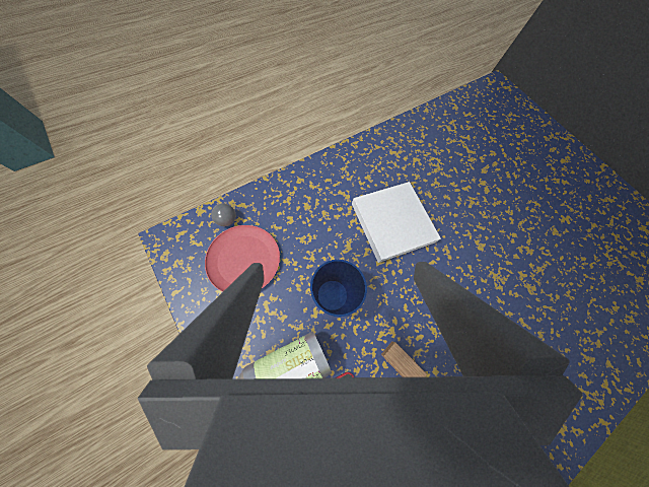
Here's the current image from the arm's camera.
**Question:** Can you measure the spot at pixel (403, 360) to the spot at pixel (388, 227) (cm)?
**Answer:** Approximately 23.0 centimetres

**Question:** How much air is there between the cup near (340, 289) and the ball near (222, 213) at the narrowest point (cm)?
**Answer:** Approximately 19.4 centimetres

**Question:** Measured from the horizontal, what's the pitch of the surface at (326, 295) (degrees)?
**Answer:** Approximately 0 deg

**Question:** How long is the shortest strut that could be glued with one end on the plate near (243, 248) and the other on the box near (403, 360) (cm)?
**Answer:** Approximately 22.5 centimetres

